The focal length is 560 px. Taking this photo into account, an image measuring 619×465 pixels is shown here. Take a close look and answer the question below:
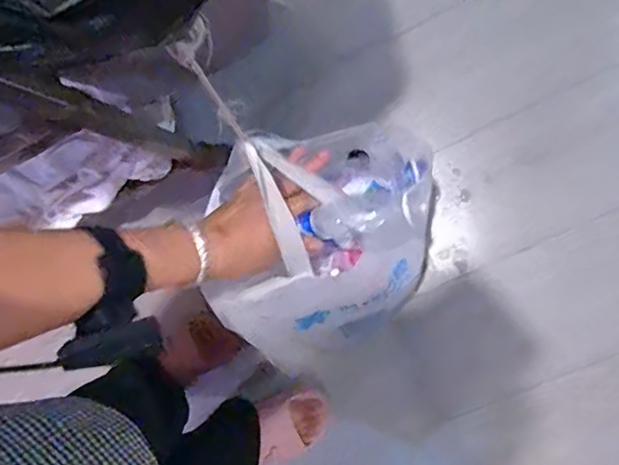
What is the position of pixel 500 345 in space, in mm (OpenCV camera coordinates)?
(299, 177, 886)

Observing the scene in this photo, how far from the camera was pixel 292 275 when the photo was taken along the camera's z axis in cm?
56.3

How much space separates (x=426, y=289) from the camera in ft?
3.00

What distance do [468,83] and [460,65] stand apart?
3.1 cm

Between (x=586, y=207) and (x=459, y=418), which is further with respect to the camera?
(x=459, y=418)

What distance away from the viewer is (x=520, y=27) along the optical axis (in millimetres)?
821

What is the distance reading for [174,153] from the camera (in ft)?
2.61

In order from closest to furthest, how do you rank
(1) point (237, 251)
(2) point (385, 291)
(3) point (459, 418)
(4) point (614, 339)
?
1. (1) point (237, 251)
2. (2) point (385, 291)
3. (4) point (614, 339)
4. (3) point (459, 418)

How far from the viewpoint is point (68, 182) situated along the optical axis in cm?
81.1

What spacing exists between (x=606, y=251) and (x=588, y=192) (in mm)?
88

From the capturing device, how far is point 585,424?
831 mm

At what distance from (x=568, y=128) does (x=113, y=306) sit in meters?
0.69

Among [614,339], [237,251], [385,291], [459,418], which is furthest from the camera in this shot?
[459,418]

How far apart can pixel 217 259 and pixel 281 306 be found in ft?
0.57

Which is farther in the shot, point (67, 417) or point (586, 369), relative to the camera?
point (586, 369)

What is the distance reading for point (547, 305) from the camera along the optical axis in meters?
0.85

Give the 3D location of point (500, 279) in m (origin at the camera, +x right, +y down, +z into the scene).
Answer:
(0.297, 0.073, 0.878)

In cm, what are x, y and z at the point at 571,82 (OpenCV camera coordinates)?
(37.1, -21.2, 80.0)

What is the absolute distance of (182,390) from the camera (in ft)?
2.99

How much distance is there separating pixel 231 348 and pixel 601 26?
0.73 m

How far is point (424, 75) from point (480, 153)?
150 mm

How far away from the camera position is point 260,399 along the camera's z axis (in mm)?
913

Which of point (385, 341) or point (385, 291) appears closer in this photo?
point (385, 291)
